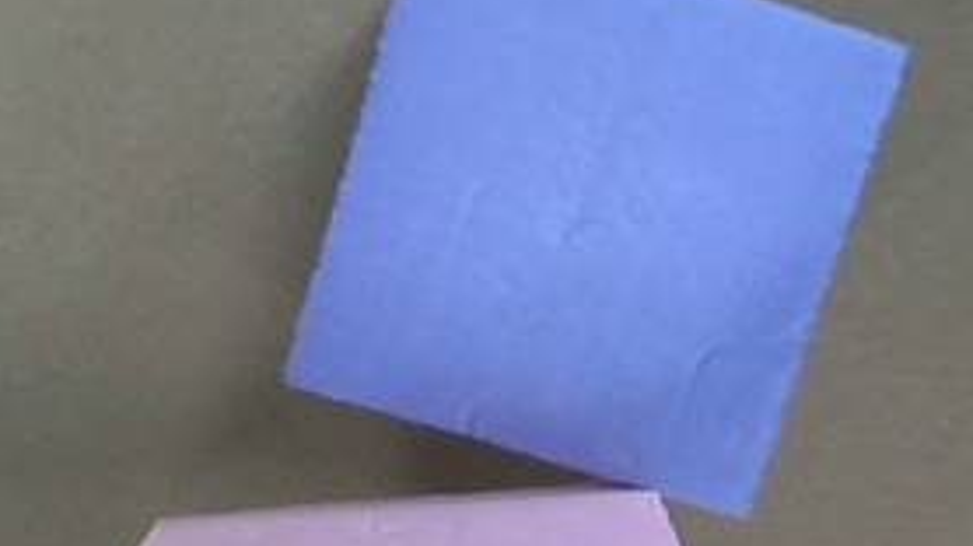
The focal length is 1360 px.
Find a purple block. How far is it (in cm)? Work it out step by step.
Pixel: (607, 173)
Edge pixels: (357, 132), (825, 288)
Apparent size = √((825 − 357)² + (288 − 132)²) = 493 px
Real size ≈ 5.7 cm
Distance from the camera = focal length × real size / apparent size = 1360 × 5.7 / 493 = 15.7 cm
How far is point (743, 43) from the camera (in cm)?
15.3
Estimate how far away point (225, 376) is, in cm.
22.0
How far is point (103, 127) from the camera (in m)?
0.21
